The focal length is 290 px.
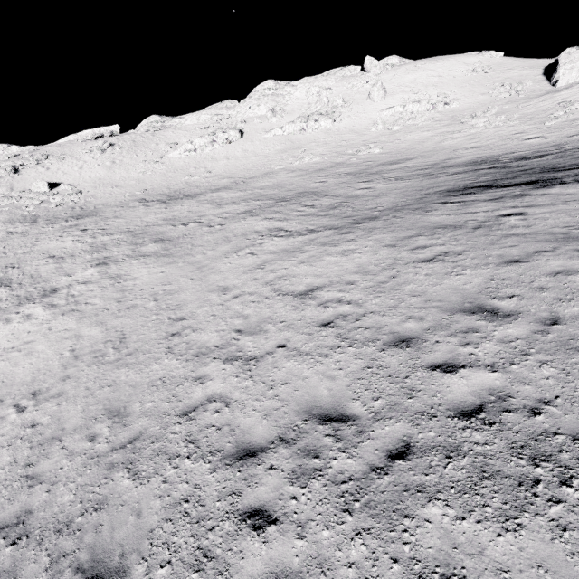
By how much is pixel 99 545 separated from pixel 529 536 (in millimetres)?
6294

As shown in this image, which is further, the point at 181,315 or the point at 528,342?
the point at 181,315

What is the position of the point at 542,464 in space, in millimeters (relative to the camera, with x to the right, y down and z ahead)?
(3301, 2285, 3779)

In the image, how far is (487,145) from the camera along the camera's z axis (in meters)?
28.4

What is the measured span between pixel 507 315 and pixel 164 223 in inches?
951

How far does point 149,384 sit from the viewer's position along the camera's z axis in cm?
850

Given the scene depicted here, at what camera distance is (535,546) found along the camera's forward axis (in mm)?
3137

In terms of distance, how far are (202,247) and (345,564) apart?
658 inches

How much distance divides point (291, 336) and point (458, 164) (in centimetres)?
2370

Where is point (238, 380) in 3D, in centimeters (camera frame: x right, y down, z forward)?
(-131, 233, 741)

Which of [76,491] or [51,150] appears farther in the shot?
[51,150]

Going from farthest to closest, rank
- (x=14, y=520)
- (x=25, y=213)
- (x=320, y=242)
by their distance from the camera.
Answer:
(x=25, y=213), (x=320, y=242), (x=14, y=520)

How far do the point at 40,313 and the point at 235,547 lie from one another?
16.7 m

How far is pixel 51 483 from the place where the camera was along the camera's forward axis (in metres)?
6.48

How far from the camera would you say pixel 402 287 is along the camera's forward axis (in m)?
8.62

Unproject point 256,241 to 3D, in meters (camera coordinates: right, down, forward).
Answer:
(-1.89, -2.77, 16.56)

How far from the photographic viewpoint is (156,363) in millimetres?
9305

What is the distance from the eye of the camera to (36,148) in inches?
1940

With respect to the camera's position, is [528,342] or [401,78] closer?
[528,342]

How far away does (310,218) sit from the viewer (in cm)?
1759

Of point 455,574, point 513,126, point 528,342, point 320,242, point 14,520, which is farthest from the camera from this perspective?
point 513,126

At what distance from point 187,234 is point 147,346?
1199 centimetres

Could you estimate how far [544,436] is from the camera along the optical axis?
4.07 metres
